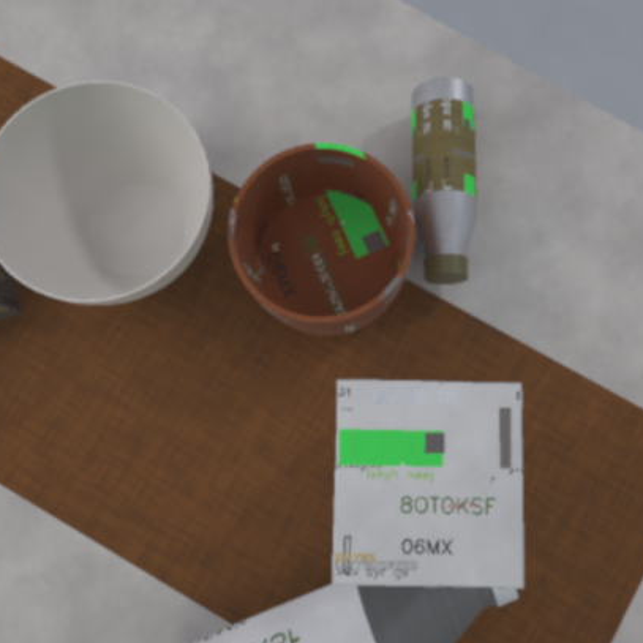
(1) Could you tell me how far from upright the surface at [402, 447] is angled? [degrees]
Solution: 90°.
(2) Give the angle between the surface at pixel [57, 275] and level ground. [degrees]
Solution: 62°.
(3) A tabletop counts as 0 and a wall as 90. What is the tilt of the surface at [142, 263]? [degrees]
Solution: 0°.
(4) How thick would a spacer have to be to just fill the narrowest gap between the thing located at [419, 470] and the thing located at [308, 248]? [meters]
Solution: 0.05 m.
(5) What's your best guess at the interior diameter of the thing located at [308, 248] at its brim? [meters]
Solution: 0.11 m.
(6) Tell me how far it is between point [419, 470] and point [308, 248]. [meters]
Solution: 0.25 m.
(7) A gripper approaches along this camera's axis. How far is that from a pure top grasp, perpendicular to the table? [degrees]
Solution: 13°.
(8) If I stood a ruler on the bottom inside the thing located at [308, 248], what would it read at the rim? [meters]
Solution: 0.06 m.
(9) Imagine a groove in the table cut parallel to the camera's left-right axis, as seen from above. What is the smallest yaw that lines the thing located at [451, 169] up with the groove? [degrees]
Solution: 89°.
